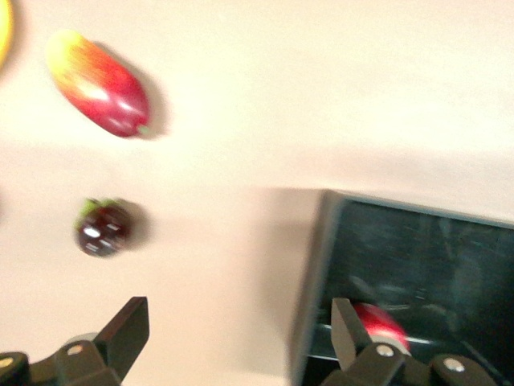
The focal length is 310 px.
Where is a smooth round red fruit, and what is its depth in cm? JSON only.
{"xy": [103, 227], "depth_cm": 32.9}
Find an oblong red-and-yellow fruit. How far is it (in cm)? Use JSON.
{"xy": [100, 83], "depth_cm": 29.5}
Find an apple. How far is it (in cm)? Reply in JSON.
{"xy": [379, 324], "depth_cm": 33.7}
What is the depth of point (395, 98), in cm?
34.9
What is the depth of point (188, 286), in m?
0.39
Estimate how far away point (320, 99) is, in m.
0.35
